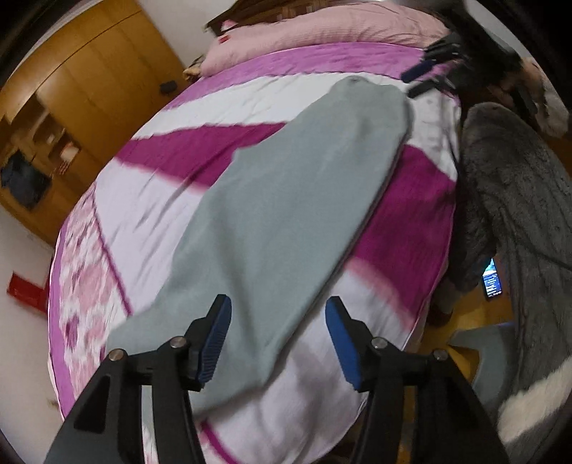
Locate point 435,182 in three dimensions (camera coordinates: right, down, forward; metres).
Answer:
(0.166, -0.064, 0.177)

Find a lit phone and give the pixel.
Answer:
(492, 280)

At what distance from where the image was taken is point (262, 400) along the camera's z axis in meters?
0.135

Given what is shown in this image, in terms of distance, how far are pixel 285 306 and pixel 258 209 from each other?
0.109 m

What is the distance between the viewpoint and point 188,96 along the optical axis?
94.4cm

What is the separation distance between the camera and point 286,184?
234 mm

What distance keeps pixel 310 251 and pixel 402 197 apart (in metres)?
0.100

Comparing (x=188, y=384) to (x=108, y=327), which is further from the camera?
(x=108, y=327)

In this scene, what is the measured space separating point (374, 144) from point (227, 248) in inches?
7.94

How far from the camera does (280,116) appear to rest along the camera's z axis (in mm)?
350

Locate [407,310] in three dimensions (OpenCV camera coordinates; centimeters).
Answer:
(9.6, 4.9, 13.4)

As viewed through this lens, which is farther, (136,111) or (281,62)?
(136,111)

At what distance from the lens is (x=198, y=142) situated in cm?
42.8

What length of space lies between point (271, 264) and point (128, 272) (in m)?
0.244

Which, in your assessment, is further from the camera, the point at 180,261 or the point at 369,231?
the point at 180,261

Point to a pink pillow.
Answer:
(314, 32)

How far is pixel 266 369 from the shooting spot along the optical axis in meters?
0.146

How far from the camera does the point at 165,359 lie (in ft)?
0.205

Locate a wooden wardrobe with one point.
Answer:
(72,89)

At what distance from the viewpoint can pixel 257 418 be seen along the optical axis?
12.7 centimetres
